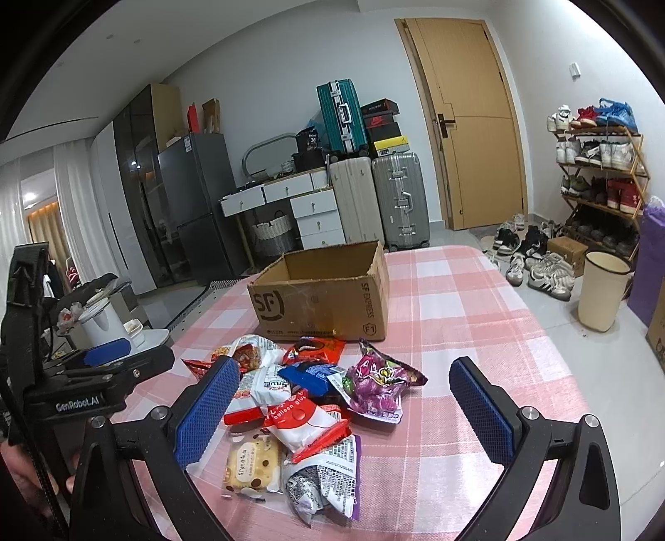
Tell me the distance from the viewpoint to pixel (390,402).
Answer:
0.262 metres.
please estimate depth for pixel (249,260)
Answer:
2.783 metres.
Pixel (350,260) is how far from the camera?
Answer:
0.557 metres.
i need the depth for pixel (184,462)
Answer:
0.052 metres.
Pick the farther one: pixel (356,125) or pixel (457,447).
Answer:
Pixel (356,125).
Checking: how far is pixel (449,456) from my camera right now?
Answer:
0.209 metres.
How far off is pixel (390,402) from pixel (449,456)?
Answer:
0.094 metres.
